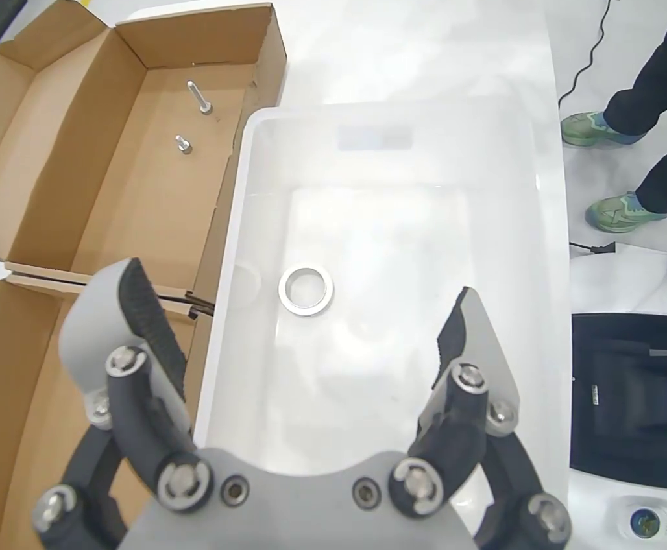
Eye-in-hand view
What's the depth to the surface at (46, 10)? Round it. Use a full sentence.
The distance between the camera and the surface at (46, 10) comes out to 13 inches.
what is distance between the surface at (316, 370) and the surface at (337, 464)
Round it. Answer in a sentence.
The surface at (337, 464) lies at a distance from the surface at (316, 370) of about 3 inches.
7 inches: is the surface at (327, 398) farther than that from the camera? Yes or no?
Yes
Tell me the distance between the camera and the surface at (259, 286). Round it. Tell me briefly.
The scene depth at the surface at (259, 286) is 12 inches.
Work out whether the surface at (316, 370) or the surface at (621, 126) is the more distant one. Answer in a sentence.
Ranking the surface at (316, 370) and the surface at (621, 126) by depth, the farther comes out as the surface at (621, 126).
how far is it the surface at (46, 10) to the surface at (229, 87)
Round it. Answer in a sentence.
Taking depth into account, the surface at (46, 10) and the surface at (229, 87) are 10 inches apart.
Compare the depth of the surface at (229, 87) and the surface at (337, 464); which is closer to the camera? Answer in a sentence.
The nearer to the camera, of the surface at (229, 87) and the surface at (337, 464), is the surface at (337, 464).
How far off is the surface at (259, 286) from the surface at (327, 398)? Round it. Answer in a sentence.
A straight line from the surface at (327, 398) to the surface at (259, 286) would be 5 inches long.
